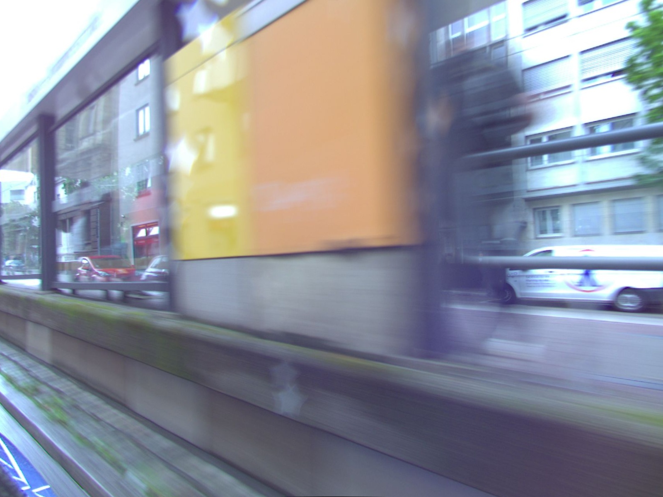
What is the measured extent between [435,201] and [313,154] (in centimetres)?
84

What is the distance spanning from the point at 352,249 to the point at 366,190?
0.28 metres

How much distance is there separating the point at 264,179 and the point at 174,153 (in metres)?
1.32

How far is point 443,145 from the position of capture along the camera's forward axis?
6.68 feet

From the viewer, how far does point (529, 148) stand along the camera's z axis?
5.25ft

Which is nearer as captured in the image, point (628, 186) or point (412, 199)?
point (628, 186)

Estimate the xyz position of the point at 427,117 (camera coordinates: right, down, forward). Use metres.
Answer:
(0.40, -0.54, 1.74)

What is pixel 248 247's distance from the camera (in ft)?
8.74

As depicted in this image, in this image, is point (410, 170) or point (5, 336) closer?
point (410, 170)

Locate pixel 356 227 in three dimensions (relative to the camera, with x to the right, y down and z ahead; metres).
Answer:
(0.11, -0.09, 1.85)

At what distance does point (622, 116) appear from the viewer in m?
1.36

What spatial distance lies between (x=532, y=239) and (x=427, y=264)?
16.4 inches

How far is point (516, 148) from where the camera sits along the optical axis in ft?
6.03

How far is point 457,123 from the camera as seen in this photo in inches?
71.8

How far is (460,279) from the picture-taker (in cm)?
218

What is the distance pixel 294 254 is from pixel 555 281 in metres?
1.24

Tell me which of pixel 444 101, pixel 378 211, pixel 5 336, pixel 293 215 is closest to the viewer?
pixel 444 101

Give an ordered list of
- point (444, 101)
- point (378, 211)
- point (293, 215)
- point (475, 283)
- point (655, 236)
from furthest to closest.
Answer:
point (293, 215), point (475, 283), point (378, 211), point (444, 101), point (655, 236)

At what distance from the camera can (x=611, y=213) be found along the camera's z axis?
139 centimetres

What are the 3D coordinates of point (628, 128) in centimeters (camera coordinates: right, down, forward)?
(99, -39, 137)

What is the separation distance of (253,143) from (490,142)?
1437 millimetres

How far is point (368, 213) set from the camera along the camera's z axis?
80.0 inches

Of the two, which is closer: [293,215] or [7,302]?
[293,215]
